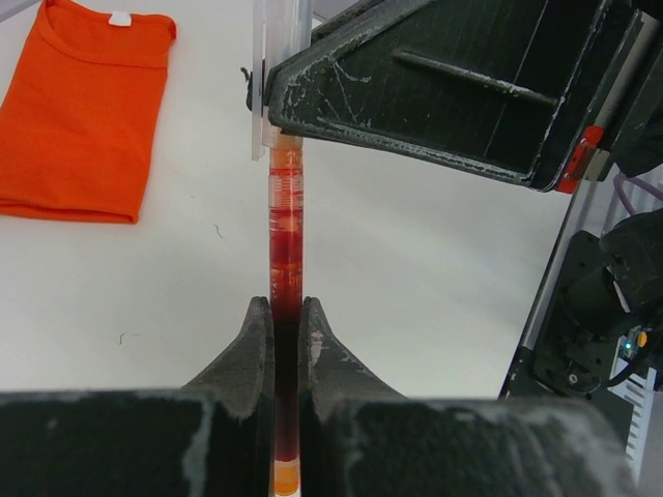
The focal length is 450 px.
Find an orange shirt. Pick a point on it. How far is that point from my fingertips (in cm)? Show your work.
Where the fingertips would meet: pixel (290, 306), depth ≈ 14.9 cm
Orange shirt: pixel (67, 149), depth ≈ 44.6 cm
Forward = object depth - fingertip depth = 44.6 - 14.9 = 29.7 cm
Right of the fingertips ≈ -22.7 cm
Down from the fingertips ≈ -11.9 cm
Distance = sqrt(forward^2 + right^2 + down^2) = sqrt(29.7^2 + (-22.7)^2 + (-11.9)^2) = 39.2 cm
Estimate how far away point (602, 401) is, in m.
0.412
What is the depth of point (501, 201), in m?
0.522
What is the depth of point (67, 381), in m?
0.359
